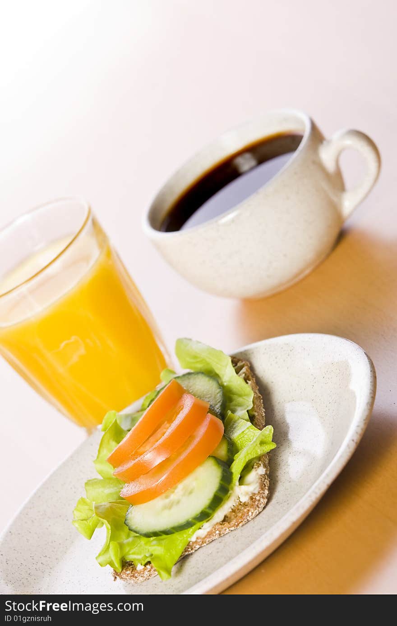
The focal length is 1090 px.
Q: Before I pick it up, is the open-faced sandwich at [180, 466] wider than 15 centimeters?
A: no
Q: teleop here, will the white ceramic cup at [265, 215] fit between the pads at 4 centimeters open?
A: no
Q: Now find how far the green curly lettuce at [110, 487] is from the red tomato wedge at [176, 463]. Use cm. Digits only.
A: 6.2
